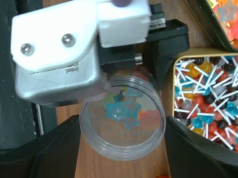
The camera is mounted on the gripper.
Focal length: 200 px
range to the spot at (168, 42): 131 millimeters
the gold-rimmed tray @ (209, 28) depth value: 201 millimeters
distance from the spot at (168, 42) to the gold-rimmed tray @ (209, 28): 97 millimeters
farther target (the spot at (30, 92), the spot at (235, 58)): the spot at (235, 58)
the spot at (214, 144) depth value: 87 millimeters
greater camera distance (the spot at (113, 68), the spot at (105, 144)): the spot at (105, 144)
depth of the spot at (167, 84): 220 millimeters
